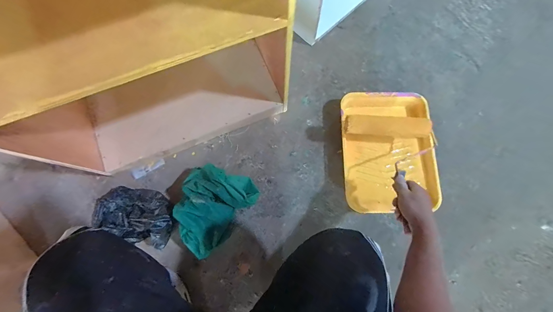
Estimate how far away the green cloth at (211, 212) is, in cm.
72.7
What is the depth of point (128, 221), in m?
0.69
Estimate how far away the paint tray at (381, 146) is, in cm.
77.6
